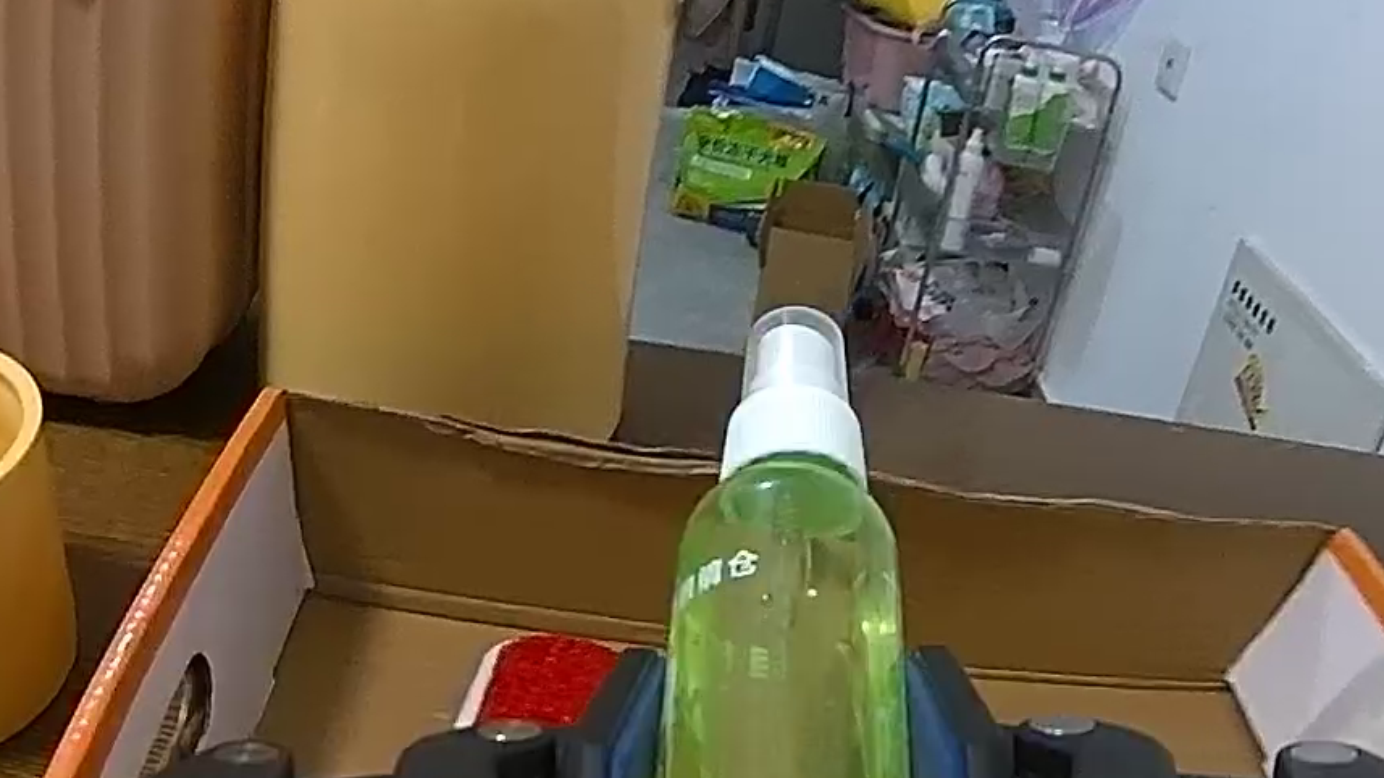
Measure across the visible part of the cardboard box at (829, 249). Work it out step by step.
Actual size ≈ 19.4 cm
Endpoints: (760, 246), (871, 252)
Size in pixels = sqrt((871 - 760)^2 + (252 - 246)^2) = 111 px
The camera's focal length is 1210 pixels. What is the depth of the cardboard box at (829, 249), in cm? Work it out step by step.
Distance = focal length * actual size / size in pixels = 1210 * 19.4 / 111 = 211.5 cm
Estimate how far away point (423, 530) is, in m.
0.333
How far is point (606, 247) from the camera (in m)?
0.415
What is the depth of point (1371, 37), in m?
1.225
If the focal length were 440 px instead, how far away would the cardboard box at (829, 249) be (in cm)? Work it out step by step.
Distance = focal length * actual size / size in pixels = 440 * 19.4 / 111 = 76.9 cm
